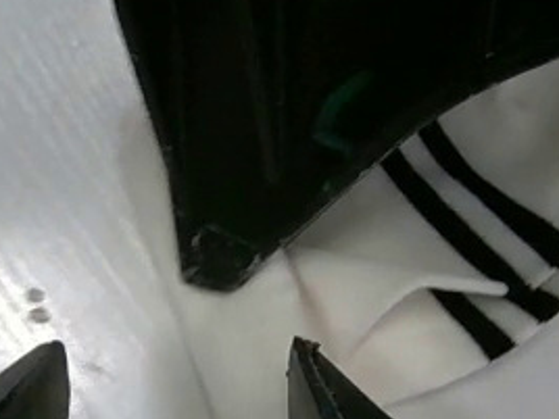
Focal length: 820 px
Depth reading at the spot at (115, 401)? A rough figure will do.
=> 20 centimeters.
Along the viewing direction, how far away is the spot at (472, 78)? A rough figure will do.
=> 13 centimeters.
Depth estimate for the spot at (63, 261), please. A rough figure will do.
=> 20 centimeters.
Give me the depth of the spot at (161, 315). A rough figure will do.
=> 20 centimeters.
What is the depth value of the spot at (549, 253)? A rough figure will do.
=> 20 centimeters.
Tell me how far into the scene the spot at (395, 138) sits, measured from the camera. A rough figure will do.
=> 14 centimeters.
